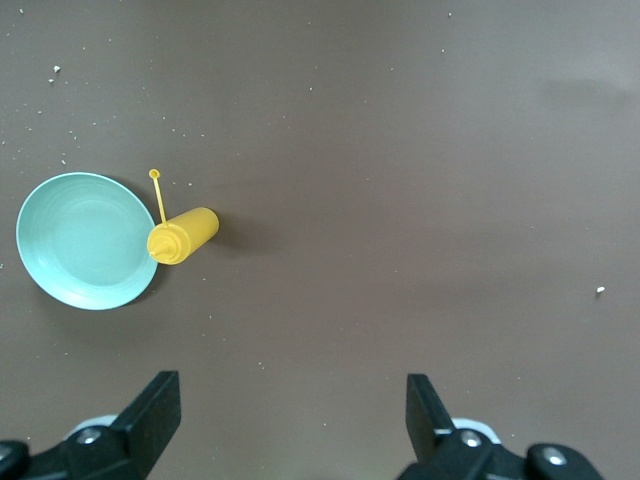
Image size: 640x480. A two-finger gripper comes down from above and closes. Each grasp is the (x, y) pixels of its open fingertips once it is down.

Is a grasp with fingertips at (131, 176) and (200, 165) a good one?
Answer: No

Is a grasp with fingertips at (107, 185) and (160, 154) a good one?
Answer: No

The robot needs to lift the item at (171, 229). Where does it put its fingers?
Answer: [[141, 230], [208, 242]]

